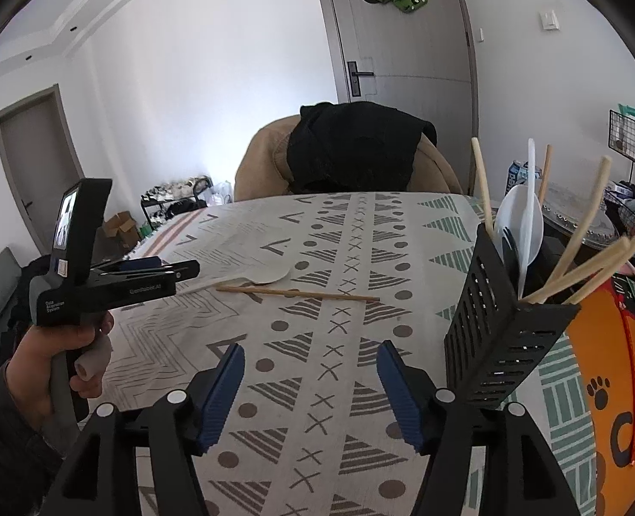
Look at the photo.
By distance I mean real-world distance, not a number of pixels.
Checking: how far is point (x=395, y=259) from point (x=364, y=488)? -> 25.4 centimetres
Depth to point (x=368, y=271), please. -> 30.4 centimetres
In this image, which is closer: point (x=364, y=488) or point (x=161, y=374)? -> point (x=364, y=488)
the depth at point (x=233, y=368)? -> 9.7 centimetres
